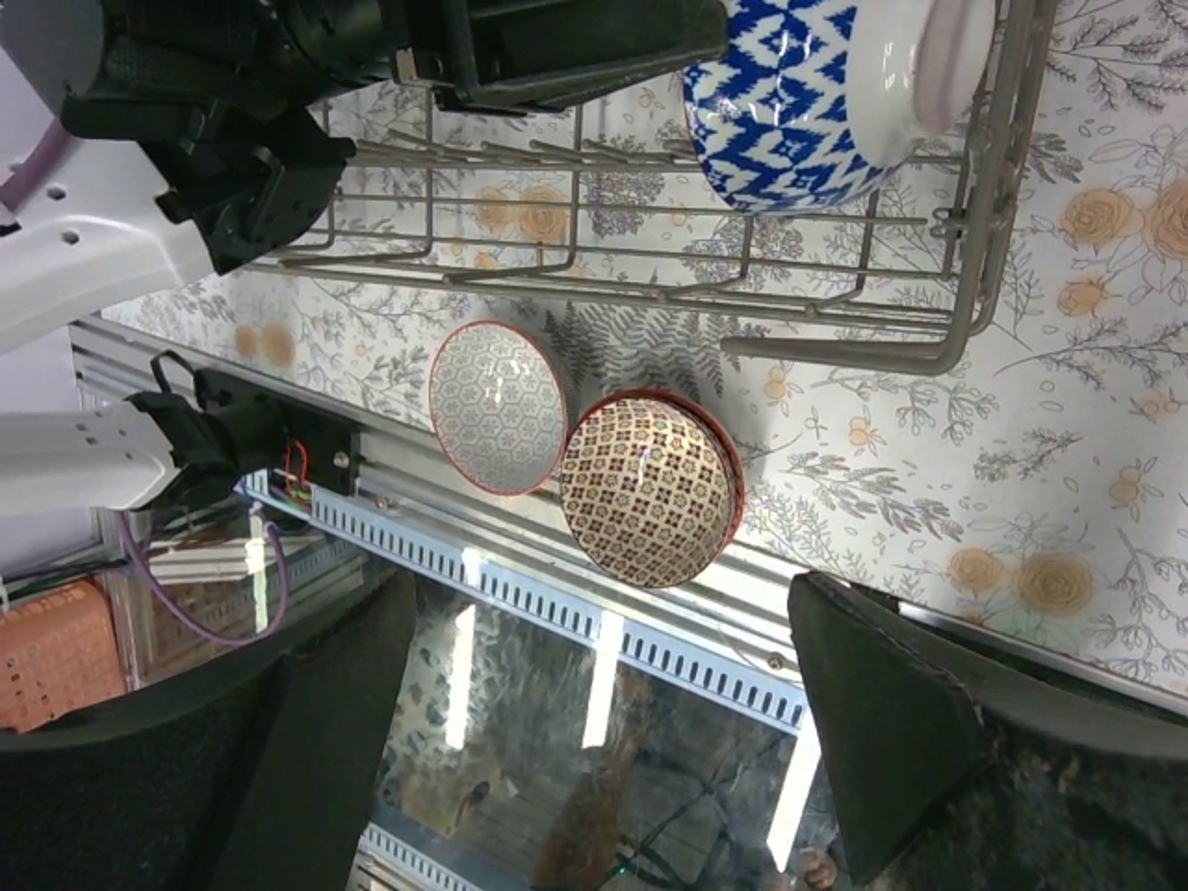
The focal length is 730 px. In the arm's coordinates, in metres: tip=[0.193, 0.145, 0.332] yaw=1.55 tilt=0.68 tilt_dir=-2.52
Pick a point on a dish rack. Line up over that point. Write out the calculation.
Dish rack: at (893, 325)
Where the gripper would land: (845, 314)
Error right in the image ≈ 0.028 m
Error up in the image ≈ -0.003 m
Image right, in the arm's axes = (cos(yaw), sin(yaw)) = (cos(1.55), sin(1.55)) = (0.021, 1.000)
Image up, in the arm's axes = (-sin(yaw), cos(yaw)) = (-1.000, 0.021)
Move = error right × image right + error up × image up = 0.028 × (0.021, 1.000) + (-0.003) × (-1.000, 0.021) = (0.004, 0.028) m
Goal = tip + move = (0.193, 0.145) + (0.004, 0.028) = (0.197, 0.173) m
Distance to move = √(0.004² + 0.028²) = 0.028 m
Lined up before moving (within 0.02 m)? 0.028 ≥ 0.02, so no
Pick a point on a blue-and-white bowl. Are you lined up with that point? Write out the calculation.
Blue-and-white bowl: at (823, 93)
Where the gripper would land: (845, 314)
Error right in the image ≈ 0.015 m, after correcting for the viewing angle (in raw pixels, the point is left of the landing spot)
Error up in the image ≈ 0.096 m
Image right, in the arm's axes = (cos(yaw), sin(yaw)) = (cos(1.55), sin(1.55)) = (0.021, 1.000)
Image up, in the arm's axes = (-sin(yaw), cos(yaw)) = (-1.000, 0.021)
Move = error right × image right + error up × image up = 0.015 × (0.021, 1.000) + 0.096 × (-1.000, 0.021) = (-0.096, 0.017) m
Goal = tip + move = (0.193, 0.145) + (-0.096, 0.017) = (0.097, 0.162) m
Distance to move = √((-0.096)² + 0.017²) = 0.097 m
Lined up (within 0.02 m)? 0.097 ≥ 0.02, so no
